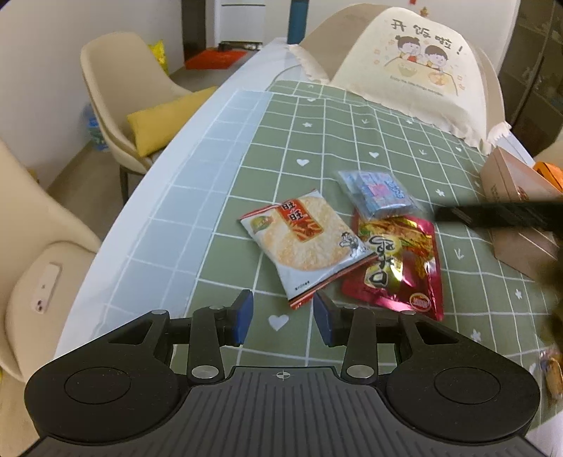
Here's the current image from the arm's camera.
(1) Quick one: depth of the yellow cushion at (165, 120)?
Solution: 0.823 meters.
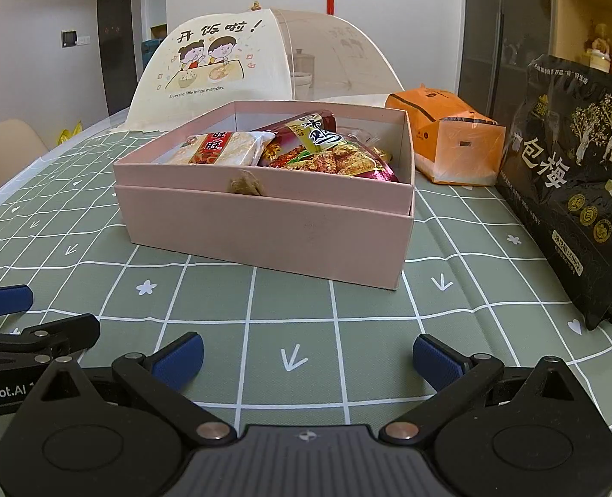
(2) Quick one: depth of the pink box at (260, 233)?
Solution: 0.182 meters.
